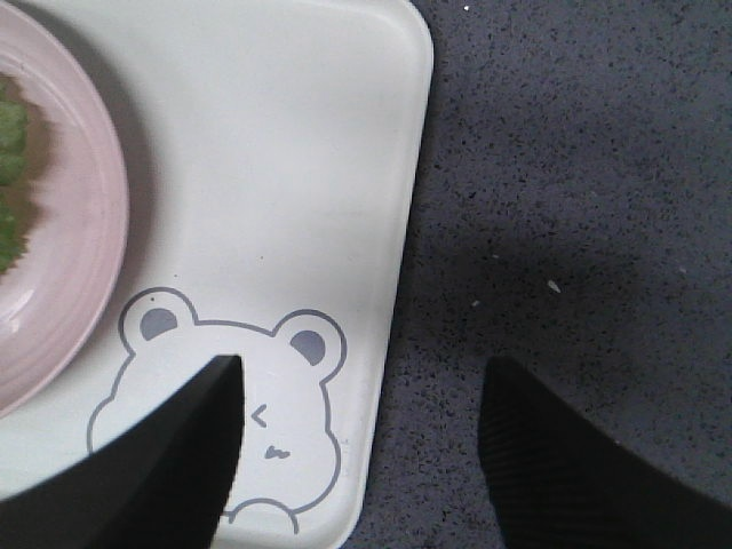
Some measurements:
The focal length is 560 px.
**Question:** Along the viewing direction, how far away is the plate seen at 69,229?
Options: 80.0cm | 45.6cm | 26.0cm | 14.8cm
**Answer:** 26.0cm

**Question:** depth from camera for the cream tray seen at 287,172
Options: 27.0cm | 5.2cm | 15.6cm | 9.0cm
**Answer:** 27.0cm

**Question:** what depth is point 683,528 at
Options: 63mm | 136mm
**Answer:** 63mm

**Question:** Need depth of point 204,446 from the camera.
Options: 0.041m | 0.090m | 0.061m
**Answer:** 0.090m

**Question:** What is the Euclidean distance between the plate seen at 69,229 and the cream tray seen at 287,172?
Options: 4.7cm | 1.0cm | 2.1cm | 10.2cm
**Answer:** 10.2cm

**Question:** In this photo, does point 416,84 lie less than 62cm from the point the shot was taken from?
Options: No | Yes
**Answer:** Yes

